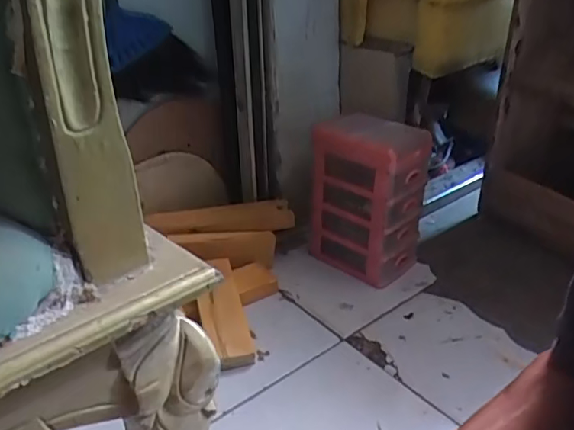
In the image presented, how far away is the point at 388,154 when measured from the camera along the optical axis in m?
0.85

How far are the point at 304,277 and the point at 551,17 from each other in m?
0.74

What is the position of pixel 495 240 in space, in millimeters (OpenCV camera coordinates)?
(428, 52, 1080)

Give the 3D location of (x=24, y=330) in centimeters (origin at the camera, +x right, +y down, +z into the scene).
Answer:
(-15.6, 6.8, 31.2)

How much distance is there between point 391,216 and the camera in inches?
35.90

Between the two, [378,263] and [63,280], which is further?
[378,263]

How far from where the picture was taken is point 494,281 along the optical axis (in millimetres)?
971

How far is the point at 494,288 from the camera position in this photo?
955mm

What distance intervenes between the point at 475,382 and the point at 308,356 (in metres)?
0.25

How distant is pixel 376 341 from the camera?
85.2cm

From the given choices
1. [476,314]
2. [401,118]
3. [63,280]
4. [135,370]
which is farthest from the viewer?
[401,118]

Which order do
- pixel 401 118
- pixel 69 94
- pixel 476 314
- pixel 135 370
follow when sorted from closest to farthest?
pixel 69 94, pixel 135 370, pixel 476 314, pixel 401 118

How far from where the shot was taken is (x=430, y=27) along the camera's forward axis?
0.97 metres

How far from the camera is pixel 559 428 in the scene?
1.141 ft

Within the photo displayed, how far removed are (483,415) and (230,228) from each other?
70.8cm

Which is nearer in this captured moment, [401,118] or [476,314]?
[476,314]

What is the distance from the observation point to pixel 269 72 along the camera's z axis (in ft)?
3.46

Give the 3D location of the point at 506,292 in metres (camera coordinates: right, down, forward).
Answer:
(0.392, 0.138, 0.940)

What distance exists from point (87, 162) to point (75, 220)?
0.04 m

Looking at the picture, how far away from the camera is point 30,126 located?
0.968ft

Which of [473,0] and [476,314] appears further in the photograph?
[473,0]

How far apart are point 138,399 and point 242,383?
0.42 metres

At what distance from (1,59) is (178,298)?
7.02 inches
